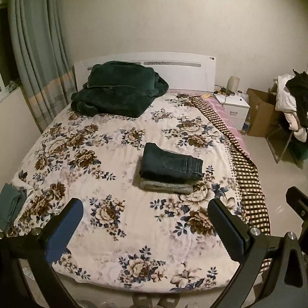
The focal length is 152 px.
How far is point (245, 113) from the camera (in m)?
1.63
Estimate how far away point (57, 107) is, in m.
1.52
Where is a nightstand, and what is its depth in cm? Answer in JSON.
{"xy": [233, 109], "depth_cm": 160.6}
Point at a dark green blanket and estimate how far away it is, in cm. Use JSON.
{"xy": [116, 92], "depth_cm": 127.0}
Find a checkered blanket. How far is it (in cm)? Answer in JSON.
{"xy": [242, 165], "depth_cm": 84.1}
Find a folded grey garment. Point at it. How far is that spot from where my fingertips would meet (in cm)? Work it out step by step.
Where the fingertips would meet: at (145, 195), depth ≈ 13.1 cm
Folded grey garment: at (166, 186), depth ≈ 74.0 cm
Ahead = object depth - fingertip depth = 74.0 - 13.1 = 60.9 cm
Right of the fingertips ≈ 10.7 cm
Down from the fingertips ≈ 11.7 cm
Total distance = √(ahead² + right² + down²) = √(60.9² + 10.7² + 11.7²) = 62.9 cm
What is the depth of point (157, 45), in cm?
145.0
